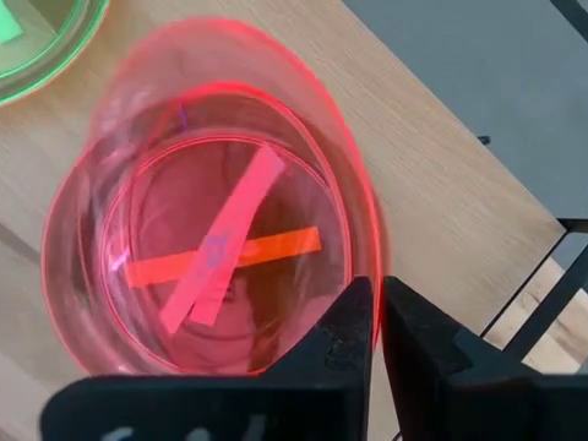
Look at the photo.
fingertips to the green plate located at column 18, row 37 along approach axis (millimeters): 108
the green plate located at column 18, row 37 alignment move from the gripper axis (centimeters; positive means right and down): -16.3, -7.3
